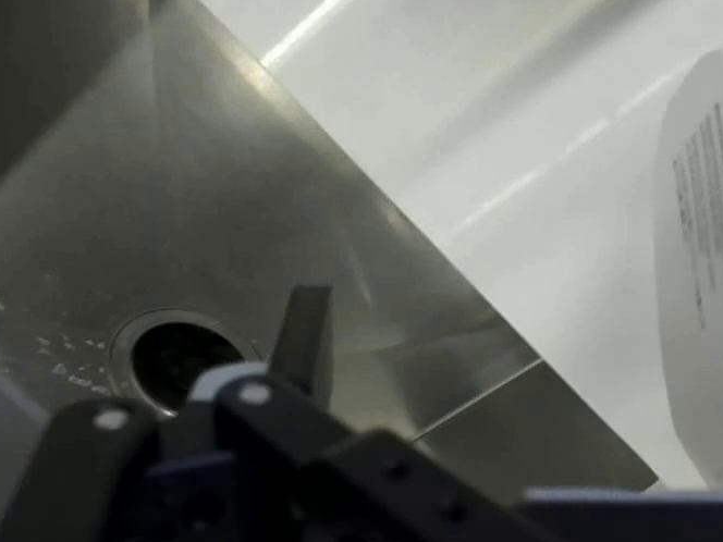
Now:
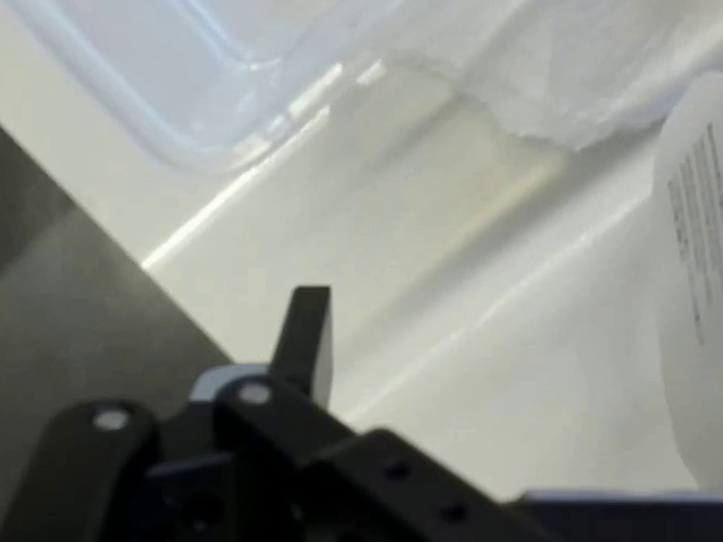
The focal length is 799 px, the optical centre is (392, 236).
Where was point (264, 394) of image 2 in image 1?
on the gripper
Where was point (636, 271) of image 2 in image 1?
out of view
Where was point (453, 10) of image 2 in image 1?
out of view
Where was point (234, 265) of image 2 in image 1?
[335, 45]
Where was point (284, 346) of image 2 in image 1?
on the gripper
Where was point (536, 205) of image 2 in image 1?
out of view
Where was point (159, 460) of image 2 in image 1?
on the gripper
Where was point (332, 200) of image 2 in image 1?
out of view
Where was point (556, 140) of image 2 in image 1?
out of view
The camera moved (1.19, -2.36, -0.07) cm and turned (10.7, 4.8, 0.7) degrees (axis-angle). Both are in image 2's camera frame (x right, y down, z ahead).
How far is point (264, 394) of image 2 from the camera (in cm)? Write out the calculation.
In image 1: it moves with the camera, so can't triangulate
Depth by eye ≈ 11.5 cm
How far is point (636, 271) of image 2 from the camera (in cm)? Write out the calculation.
In image 1: out of view, so can't triangulate
Depth by eye ≈ 27.5 cm
